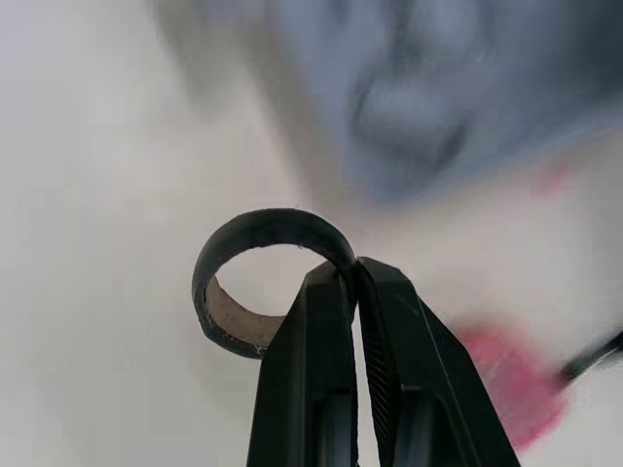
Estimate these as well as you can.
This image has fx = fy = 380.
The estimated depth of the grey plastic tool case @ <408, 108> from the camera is 5.2 in.
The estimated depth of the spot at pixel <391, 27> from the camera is 5.1 in.
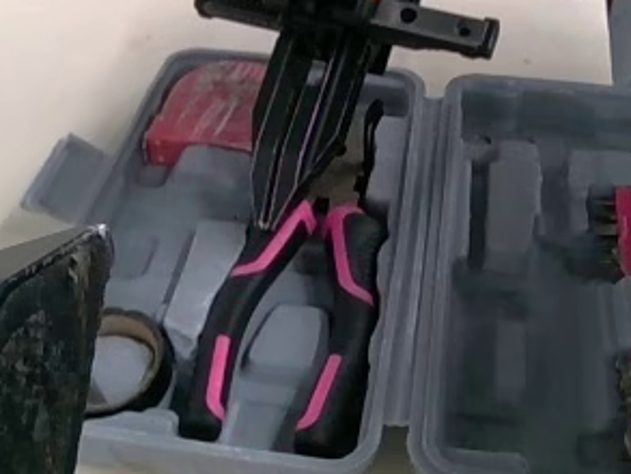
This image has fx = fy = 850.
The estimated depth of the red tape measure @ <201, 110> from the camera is 13.5 in.
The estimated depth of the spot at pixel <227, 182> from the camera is 12.5 in.
